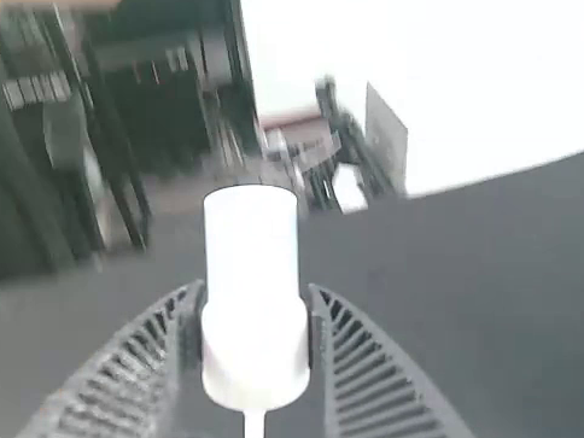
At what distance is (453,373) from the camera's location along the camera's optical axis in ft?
1.345

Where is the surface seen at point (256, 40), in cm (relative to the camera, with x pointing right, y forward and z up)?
(-13.1, 199.8, 65.8)

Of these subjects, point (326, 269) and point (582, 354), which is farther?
point (326, 269)

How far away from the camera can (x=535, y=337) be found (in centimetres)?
42.1

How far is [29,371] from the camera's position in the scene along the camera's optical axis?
18.27 inches

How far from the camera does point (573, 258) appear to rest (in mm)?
467

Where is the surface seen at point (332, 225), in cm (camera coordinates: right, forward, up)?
(4.0, 53.6, -0.6)

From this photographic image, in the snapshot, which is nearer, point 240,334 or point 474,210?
point 240,334

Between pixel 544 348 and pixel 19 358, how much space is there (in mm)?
430

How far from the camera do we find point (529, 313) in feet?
1.431

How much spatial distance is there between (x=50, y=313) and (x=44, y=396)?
0.088 metres

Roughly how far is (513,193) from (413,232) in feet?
0.352

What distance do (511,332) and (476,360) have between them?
3.8cm

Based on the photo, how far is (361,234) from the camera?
521 mm

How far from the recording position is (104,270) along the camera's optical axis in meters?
0.535

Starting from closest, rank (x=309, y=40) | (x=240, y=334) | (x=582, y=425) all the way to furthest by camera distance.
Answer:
(x=240, y=334) < (x=582, y=425) < (x=309, y=40)

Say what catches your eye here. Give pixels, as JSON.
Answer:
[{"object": "white wall", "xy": [484, 47]}]

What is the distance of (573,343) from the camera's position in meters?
0.413
